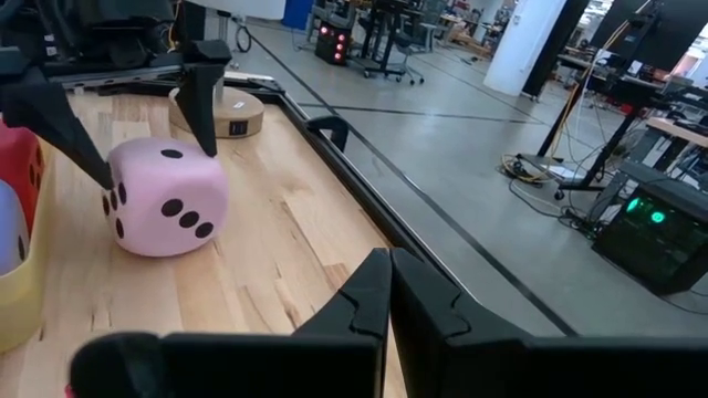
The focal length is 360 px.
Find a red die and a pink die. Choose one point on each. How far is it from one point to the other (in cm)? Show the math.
Red die: pixel (20, 150), depth ≈ 26.3 cm
Pink die: pixel (166, 203), depth ≈ 27.6 cm
Gap in the image plane ≈ 10.8 cm
Depth gap = 27.6 − 26.3 = 1.3 cm
Distance = √(gap in the image plane² + depth gap²) = √(10.8² + 1.3²) = 10.9 cm
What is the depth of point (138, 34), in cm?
27.1
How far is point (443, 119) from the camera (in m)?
3.981
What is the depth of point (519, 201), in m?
2.740
